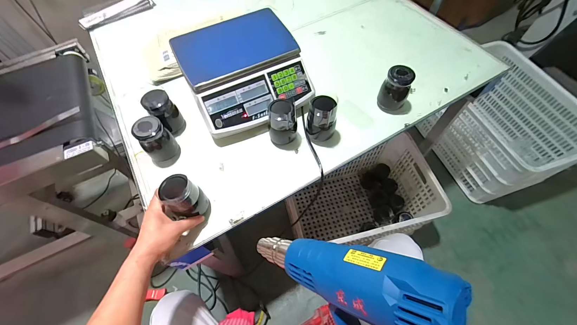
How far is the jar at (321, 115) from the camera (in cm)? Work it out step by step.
Endpoints: (323, 95), (319, 141)
Physical span: about 10.5 cm
Span in the image = sqrt((323 - 319)^2 + (141 - 95)^2) = 46 px
Focal length: about 250 px
Depth = focal length * physical span / span in the image = 250 * 10.5 / 46 = 57.1 cm
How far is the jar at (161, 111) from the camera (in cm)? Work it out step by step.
Endpoints: (146, 92), (182, 131)
Physical span: about 12.3 cm
Span in the image = sqrt((182 - 146)^2 + (131 - 92)^2) = 53 px
Depth = focal length * physical span / span in the image = 250 * 12.3 / 53 = 58.0 cm
